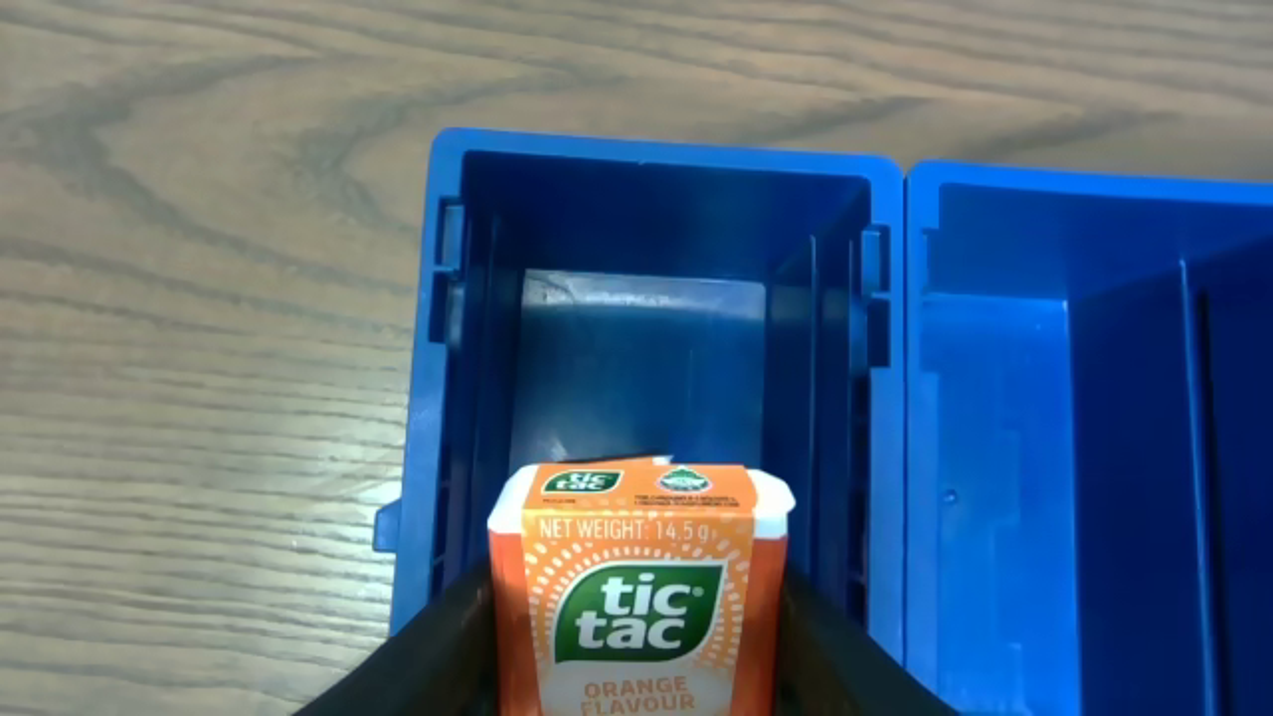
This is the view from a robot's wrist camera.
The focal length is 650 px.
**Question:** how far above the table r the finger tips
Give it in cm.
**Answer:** 10.5 centimeters

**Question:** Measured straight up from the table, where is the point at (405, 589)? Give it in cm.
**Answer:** 8.0 centimeters

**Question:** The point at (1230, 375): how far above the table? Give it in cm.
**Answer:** 4.7 centimeters

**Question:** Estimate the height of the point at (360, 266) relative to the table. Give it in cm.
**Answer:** 0.0 centimeters

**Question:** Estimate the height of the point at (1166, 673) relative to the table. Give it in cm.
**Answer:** 2.7 centimeters

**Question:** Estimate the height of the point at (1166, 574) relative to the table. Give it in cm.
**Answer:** 2.9 centimeters

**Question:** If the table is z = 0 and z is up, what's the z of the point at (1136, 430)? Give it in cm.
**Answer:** 2.3 centimeters

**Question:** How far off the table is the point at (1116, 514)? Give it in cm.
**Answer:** 1.5 centimeters

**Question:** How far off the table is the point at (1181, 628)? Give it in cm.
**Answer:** 3.2 centimeters

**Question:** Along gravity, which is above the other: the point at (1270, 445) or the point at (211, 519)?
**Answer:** The point at (1270, 445)

